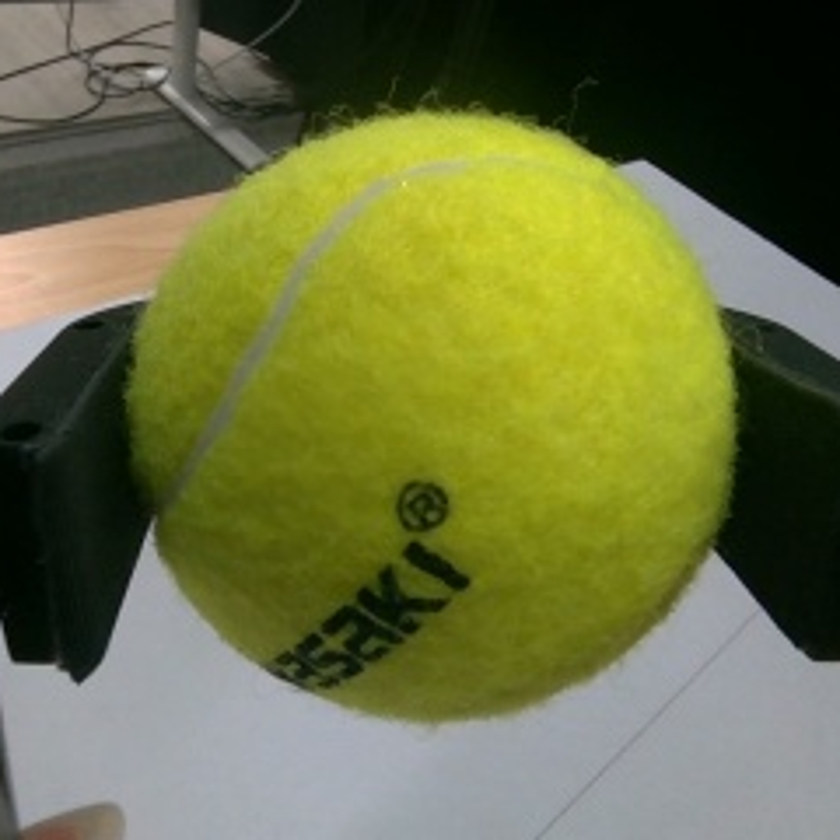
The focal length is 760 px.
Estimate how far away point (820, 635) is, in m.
0.084
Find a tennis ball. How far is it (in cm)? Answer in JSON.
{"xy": [432, 393], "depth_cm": 6.9}
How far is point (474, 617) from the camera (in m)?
0.075
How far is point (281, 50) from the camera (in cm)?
227.6
